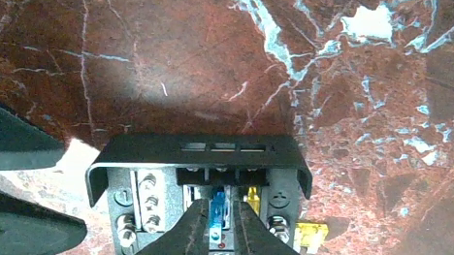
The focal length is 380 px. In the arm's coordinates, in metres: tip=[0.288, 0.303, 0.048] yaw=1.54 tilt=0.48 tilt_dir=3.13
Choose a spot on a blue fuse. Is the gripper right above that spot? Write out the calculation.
Blue fuse: at (217, 206)
Where the gripper would land: (210, 196)
Gap right in the image ≈ 0.003 m
Gap up in the image ≈ -0.004 m
Image right, in the arm's axes = (cos(yaw), sin(yaw)) = (cos(1.54), sin(1.54)) = (0.031, 1.000)
Image up, in the arm's axes = (-sin(yaw), cos(yaw)) = (-1.000, 0.031)
Move = gap right × image right + gap up × image up = 0.003 × (0.031, 1.000) + (-0.004) × (-1.000, 0.031) = (0.004, 0.003) m
New position = tip + move = (0.288, 0.303) + (0.004, 0.003) = (0.292, 0.306) m
Distance to move = √(0.004² + 0.003²) = 0.005 m
Lined up (within 0.02 m)? 0.005 < 0.02, so yes
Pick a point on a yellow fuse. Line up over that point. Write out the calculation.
Yellow fuse: at (310, 233)
Where the gripper would land: (210, 196)
Gap right in the image ≈ 0.049 m
Gap up in the image ≈ -0.034 m
Image right, in the arm's axes = (cos(yaw), sin(yaw)) = (cos(1.54), sin(1.54)) = (0.031, 1.000)
Image up, in the arm's axes = (-sin(yaw), cos(yaw)) = (-1.000, 0.031)
Move = gap right × image right + gap up × image up = 0.049 × (0.031, 1.000) + (-0.034) × (-1.000, 0.031) = (0.036, 0.048) m
New position = tip + move = (0.288, 0.303) + (0.036, 0.048) = (0.324, 0.351) m
Distance to move = √(0.036² + 0.048²) = 0.060 m
Already lined up (within 0.02 m)? 0.060 ≥ 0.02, so no
